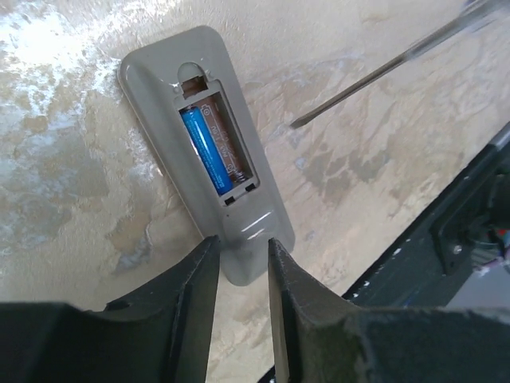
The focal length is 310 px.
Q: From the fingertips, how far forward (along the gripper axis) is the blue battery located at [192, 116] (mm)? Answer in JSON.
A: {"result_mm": 36}
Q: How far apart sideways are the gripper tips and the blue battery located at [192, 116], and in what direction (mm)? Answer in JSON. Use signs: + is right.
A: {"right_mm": -21}
